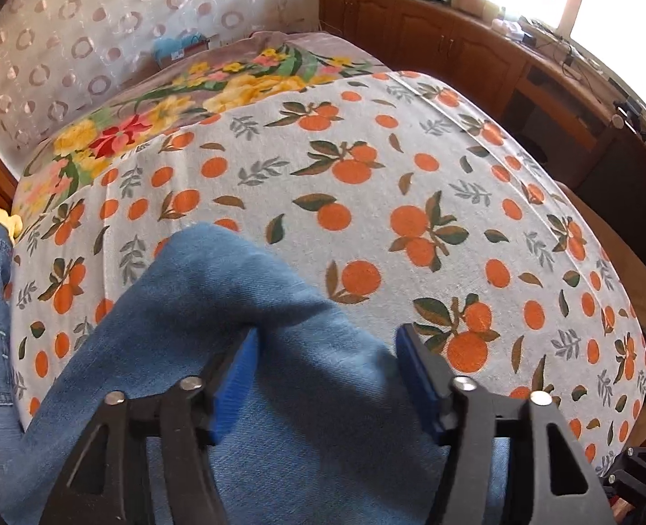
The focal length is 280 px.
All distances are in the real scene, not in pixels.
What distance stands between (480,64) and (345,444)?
1.378 meters

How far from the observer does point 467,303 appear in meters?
0.146

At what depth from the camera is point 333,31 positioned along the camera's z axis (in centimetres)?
140.1

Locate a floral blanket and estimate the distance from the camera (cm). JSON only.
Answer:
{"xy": [164, 109], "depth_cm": 65.2}

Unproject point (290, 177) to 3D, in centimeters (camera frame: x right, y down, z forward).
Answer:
(-2.2, -5.9, 18.3)

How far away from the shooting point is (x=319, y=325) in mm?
114

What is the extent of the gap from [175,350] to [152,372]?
0.053 ft

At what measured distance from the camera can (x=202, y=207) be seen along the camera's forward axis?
0.169 meters

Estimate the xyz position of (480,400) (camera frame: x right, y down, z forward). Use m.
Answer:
(0.046, 0.041, 0.064)

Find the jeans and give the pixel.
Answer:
[262, 364]

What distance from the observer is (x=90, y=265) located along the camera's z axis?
145 millimetres

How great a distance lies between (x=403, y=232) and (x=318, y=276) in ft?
0.200

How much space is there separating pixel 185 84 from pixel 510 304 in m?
1.037

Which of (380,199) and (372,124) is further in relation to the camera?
(372,124)

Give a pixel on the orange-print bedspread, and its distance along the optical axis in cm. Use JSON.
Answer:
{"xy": [424, 176], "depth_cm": 18.9}

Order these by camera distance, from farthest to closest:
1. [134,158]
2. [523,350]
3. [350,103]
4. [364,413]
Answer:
[350,103], [134,158], [523,350], [364,413]

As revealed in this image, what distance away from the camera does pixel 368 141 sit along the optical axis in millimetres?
204

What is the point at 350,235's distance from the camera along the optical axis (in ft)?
0.539

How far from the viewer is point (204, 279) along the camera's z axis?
113 millimetres
